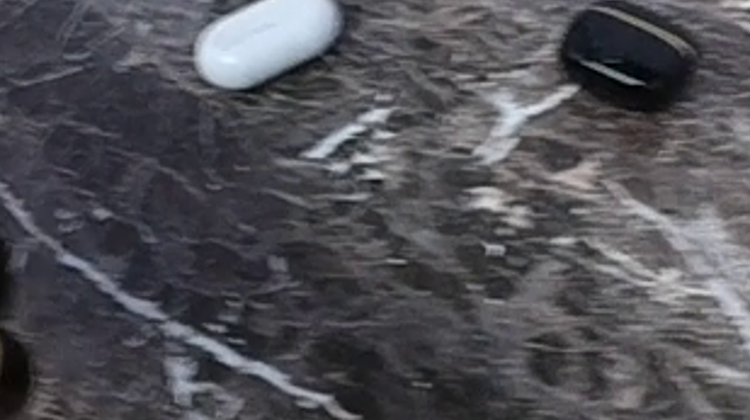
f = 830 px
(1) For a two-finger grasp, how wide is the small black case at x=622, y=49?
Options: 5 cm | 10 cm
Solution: 5 cm
